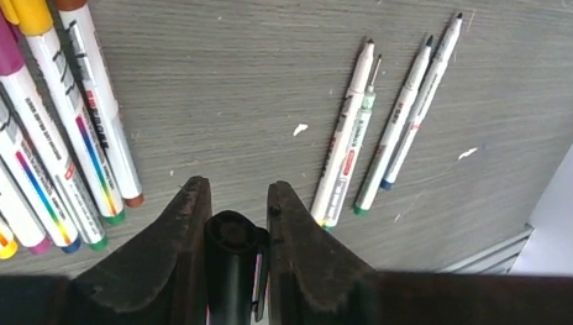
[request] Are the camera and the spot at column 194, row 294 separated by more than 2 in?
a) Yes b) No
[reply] a) Yes
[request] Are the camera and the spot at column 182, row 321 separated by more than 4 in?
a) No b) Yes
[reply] a) No
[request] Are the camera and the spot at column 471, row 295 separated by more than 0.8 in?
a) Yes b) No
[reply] a) Yes
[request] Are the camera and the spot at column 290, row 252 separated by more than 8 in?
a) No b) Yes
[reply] a) No
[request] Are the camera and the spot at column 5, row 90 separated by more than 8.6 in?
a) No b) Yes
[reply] a) No
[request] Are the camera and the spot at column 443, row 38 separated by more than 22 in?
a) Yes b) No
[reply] b) No
